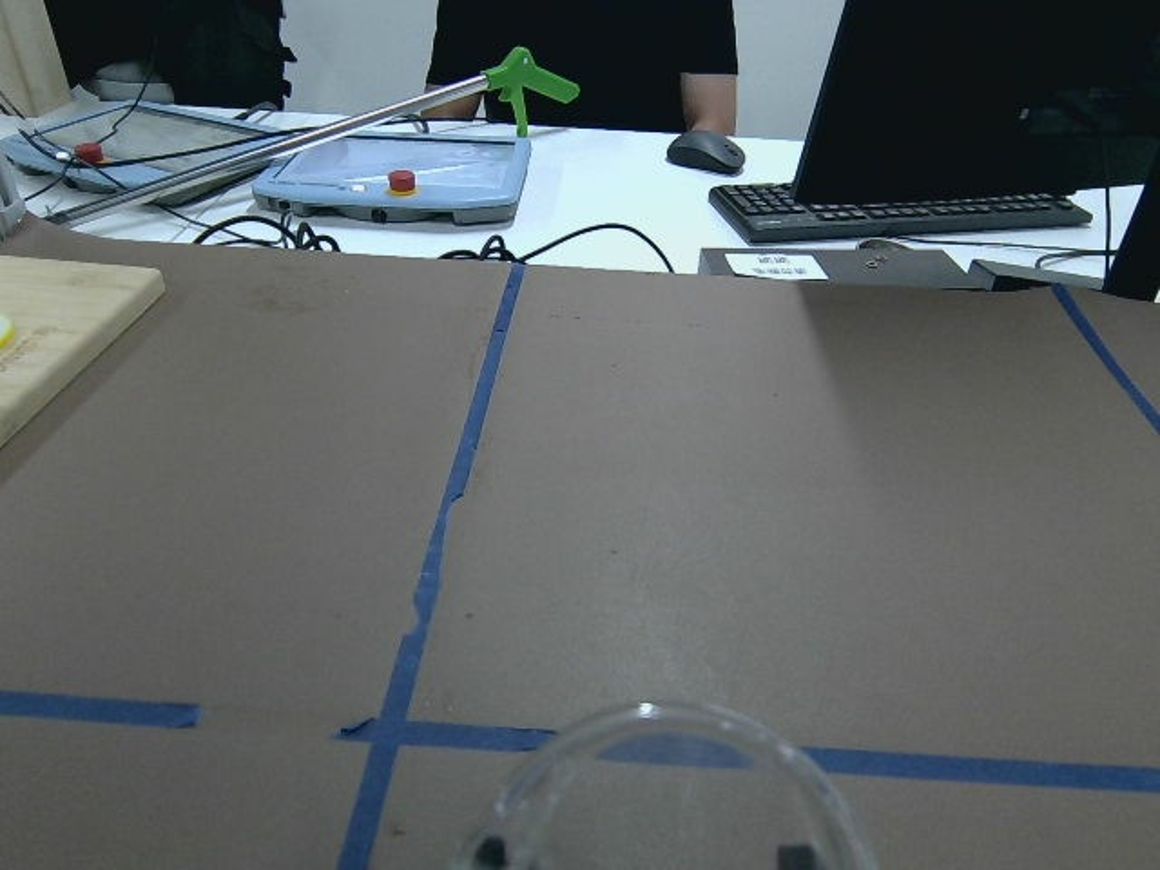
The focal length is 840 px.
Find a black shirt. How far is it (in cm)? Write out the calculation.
Position in the image: (626, 49)
Opposite edges: (430, 66), (736, 66)
Size in the image = 736 - 430 = 306 px
True size ≈ 50.0 cm
Depth = focal length * true size / size in the image = 840 * 50.0 / 306 = 137.3 cm
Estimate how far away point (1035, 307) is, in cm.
61.0
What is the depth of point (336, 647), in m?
0.339
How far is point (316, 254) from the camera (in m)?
0.627
